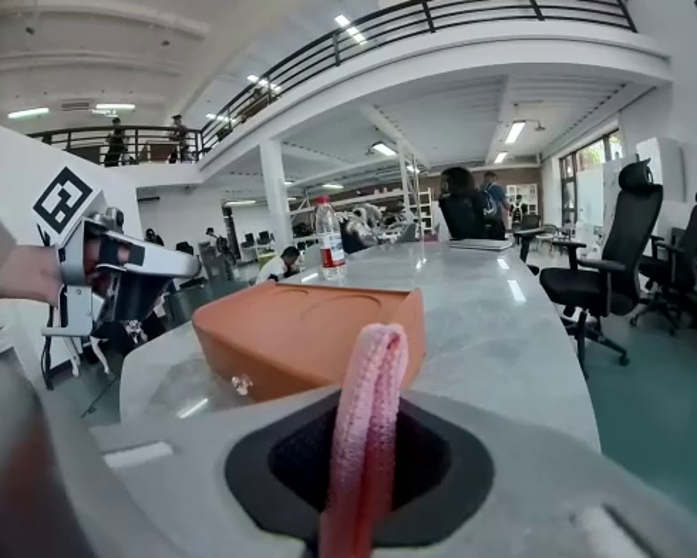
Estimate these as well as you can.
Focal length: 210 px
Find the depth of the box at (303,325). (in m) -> 0.196 m.
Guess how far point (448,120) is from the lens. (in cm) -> 315.3 cm.
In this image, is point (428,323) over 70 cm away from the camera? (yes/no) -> No.
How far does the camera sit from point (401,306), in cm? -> 17.9 cm.
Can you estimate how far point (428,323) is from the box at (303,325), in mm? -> 188 mm.
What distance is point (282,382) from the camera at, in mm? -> 145 mm.
